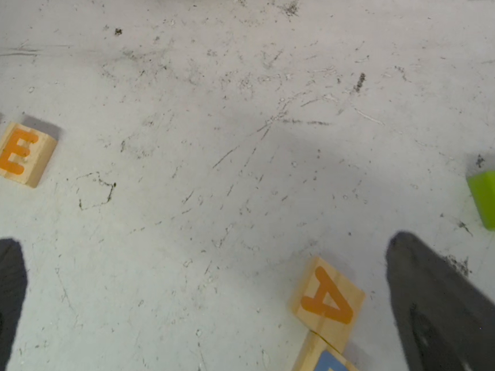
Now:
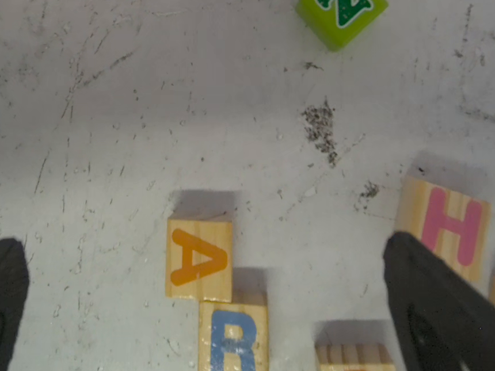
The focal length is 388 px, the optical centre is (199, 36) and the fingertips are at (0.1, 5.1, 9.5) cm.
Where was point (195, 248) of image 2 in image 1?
[329, 291]
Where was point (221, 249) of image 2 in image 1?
[349, 307]
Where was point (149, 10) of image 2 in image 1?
[354, 105]
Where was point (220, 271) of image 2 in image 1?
[342, 323]
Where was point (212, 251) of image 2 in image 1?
[342, 303]
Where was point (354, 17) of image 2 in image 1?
out of view
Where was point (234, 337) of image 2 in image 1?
out of view
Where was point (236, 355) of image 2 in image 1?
out of view
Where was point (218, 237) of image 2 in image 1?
[350, 297]
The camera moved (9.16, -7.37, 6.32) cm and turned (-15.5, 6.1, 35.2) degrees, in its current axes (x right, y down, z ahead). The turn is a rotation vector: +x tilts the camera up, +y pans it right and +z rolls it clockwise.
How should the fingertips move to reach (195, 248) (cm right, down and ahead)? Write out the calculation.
In image 1: (329, 291)
Lens distortion: small
Without the rotation = (329, 291) rotated by (15.5, -6.1, -35.2) degrees = (354, 70)
Disparity in y = 70 - 248 = -178 px
Pixels from centre = 70 - 36 = 34 px
Depth = (focal length × move down - pixels from centre × move ahead) / disparity = (388 × (-7.37) - 34 × 6.32) / (-178) = (-2859.56 - 214.88) / (-178) = -3074.44 / (-178) = 17.3 cm
Right of the camera ≈ -0.2 cm
Down from the camera ≈ 8.8 cm
From the fingertips = (right, down, depth) - fingertips = (-0.2, 8.8, 17.3) - (0.1, 5.1, 9.5) = (-0.3, 3.7, 7.8) cm
Is that point where the fingertips would close? no
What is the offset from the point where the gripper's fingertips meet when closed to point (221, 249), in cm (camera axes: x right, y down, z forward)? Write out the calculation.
In image 1: (349, 307)
Lens distortion: small
Without the rotation = (349, 307) rotated by (15.5, -6.1, -35.2) degrees = (373, 70)
Disparity in y = 70 - 249 = -179 px
Pixels from centre = 70 - 36 = 34 px
Depth = (focal length × move down - pixels from centre × move ahead) / disparity = (388 × (-7.37) - 34 × 6.32) / (-179) = (-2859.56 - 214.88) / (-179) = -3074.44 / (-179) = 17.2 cm
Right of the camera ≈ 1.0 cm
Down from the camera ≈ 8.8 cm
From the fingertips = (right, down, depth) - fingertips = (1.0, 8.8, 17.2) - (0.1, 5.1, 9.5) = (0.9, 3.7, 7.7) cm
Is that point where the fingertips would close? no
